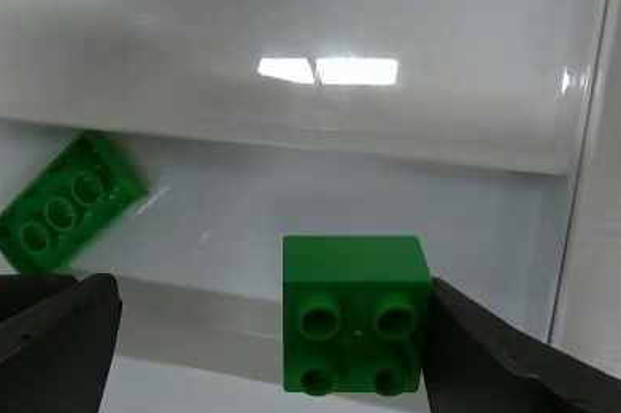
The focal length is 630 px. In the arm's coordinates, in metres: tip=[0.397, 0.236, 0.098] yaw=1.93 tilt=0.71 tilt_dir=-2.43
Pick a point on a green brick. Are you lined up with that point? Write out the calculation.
Green brick: pixel (354, 291)
Where the gripper would land, going straight down: (334, 223)
Error right in the image ≈ 0.024 m
Error up in the image ≈ 0.005 m (measured in the arm's xy plane; from this camera angle, the point appears below the landing spot)
Image right, in the arm's axes = (cos(yaw), sin(yaw)) = (cos(1.93), sin(1.93)) = (-0.352, 0.936)
Image up, in the arm's axes = (-sin(yaw), cos(yaw)) = (-0.936, -0.352)
Move = error right · image right + error up · image up = 0.024 · (-0.352, 0.936) + 0.005 · (-0.936, -0.352) = (-0.013, 0.021) m
New position = tip + move = (0.397, 0.236) + (-0.013, 0.021) = (0.384, 0.257) m
Distance to move = √((-0.013)² + 0.021²) = 0.025 m
Lined up (within 0.02 m)? 0.025 ≥ 0.02, so no
